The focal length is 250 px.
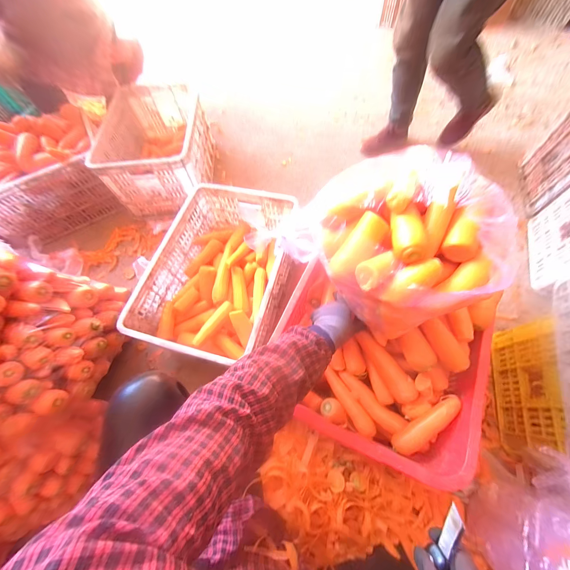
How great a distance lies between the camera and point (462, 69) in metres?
0.808

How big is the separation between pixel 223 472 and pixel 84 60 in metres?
1.621

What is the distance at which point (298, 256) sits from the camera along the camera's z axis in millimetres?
443

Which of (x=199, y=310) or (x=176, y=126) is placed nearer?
(x=199, y=310)

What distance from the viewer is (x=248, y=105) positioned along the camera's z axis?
4.902 feet

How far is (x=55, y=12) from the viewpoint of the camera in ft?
3.131

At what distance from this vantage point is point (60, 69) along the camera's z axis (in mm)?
1060

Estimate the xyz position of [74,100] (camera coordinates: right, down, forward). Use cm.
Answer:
(-96.4, -84.4, 114.9)

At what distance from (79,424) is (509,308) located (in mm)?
1315

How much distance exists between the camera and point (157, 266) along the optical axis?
715 mm

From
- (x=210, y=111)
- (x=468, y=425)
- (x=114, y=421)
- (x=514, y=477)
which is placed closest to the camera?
(x=114, y=421)

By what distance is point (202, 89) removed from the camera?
4.916ft

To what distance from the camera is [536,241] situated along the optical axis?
91.8 cm

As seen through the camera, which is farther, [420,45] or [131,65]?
[131,65]

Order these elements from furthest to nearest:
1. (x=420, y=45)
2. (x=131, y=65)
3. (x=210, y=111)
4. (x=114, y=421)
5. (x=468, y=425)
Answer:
1. (x=210, y=111)
2. (x=131, y=65)
3. (x=420, y=45)
4. (x=468, y=425)
5. (x=114, y=421)

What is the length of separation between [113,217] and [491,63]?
233.0 centimetres

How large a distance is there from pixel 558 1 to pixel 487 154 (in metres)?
1.487

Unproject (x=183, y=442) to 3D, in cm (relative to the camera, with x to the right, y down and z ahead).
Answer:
(-10.3, 15.9, 25.4)

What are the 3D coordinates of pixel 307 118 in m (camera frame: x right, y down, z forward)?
(0.128, -0.928, 1.403)

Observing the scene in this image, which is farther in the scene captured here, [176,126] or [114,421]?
[176,126]

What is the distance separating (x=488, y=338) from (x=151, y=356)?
94.8 centimetres

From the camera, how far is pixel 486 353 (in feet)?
1.701

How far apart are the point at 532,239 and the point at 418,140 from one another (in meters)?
0.690
